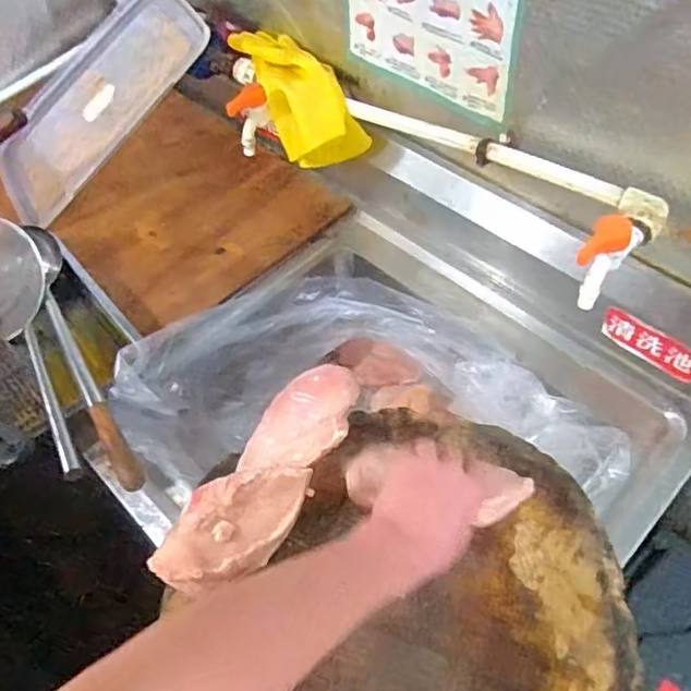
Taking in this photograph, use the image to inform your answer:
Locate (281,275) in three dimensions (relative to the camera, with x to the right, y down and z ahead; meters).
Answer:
(-0.093, -0.103, 0.927)

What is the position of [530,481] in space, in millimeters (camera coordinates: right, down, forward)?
(181, 133, 620)

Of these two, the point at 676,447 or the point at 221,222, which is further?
the point at 221,222

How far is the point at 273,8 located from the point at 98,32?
326mm

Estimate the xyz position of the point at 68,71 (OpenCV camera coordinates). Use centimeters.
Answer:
(-46.7, -46.1, 106.4)

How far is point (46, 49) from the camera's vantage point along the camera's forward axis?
1.068 meters

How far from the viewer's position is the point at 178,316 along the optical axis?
2.916 ft

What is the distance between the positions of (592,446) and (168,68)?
0.757 meters

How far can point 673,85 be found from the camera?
57.1 centimetres

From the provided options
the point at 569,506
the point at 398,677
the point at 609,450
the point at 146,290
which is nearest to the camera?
the point at 398,677

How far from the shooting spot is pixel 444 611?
1.886 ft

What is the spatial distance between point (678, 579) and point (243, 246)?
2.734ft

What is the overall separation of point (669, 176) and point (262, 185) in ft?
1.952

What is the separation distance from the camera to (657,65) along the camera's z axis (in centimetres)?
57.0

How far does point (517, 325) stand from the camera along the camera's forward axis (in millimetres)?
888

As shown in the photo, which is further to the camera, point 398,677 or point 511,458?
point 511,458

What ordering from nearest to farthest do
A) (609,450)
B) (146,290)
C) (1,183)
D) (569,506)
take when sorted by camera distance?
(569,506) < (609,450) < (146,290) < (1,183)

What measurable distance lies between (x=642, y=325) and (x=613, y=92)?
10.96 inches

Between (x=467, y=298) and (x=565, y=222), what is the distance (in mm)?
183

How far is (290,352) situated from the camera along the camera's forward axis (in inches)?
38.67

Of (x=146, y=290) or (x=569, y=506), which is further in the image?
(x=146, y=290)

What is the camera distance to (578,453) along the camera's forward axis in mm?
725

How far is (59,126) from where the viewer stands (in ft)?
3.344
